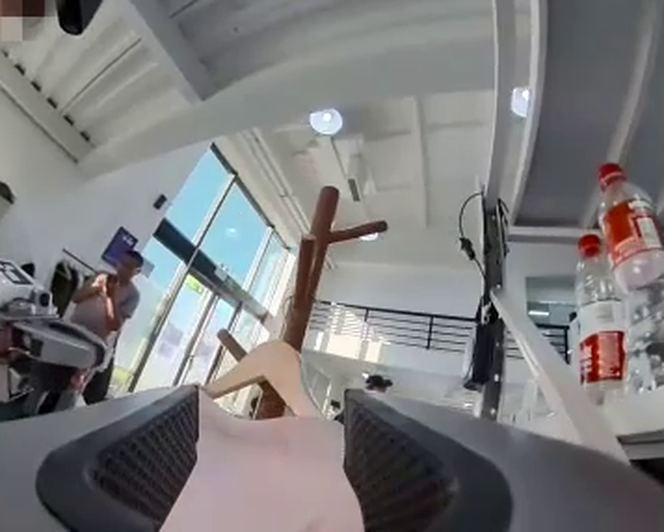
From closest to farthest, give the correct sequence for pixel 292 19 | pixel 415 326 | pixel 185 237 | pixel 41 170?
pixel 292 19, pixel 41 170, pixel 185 237, pixel 415 326

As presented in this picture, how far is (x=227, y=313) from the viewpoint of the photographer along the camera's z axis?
499.2 cm

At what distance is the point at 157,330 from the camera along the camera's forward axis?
3.603 metres

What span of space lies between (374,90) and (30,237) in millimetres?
3152

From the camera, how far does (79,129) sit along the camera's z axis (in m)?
1.977

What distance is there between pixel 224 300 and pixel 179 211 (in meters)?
1.885

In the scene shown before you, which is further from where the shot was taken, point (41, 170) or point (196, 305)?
point (196, 305)

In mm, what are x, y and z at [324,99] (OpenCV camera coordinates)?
(-11, -830, 1282)

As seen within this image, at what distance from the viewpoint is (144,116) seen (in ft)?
5.755

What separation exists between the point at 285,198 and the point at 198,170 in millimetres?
2134

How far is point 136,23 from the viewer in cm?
91.6

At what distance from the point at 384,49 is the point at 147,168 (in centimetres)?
324.2

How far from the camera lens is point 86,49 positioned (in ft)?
4.021

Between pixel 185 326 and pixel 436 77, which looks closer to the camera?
pixel 436 77

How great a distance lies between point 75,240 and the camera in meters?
2.183

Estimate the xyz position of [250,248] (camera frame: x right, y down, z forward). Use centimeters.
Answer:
(-164.7, -35.1, 552.5)

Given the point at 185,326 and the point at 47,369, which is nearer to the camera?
the point at 47,369

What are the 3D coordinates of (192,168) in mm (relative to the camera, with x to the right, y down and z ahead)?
(-2031, -1456, 3667)

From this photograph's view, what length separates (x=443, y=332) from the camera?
553.2cm

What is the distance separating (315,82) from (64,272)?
279.2 cm

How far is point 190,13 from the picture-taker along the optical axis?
1.082m

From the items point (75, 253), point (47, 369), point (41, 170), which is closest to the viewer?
point (47, 369)

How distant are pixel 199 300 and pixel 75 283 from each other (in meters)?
2.386
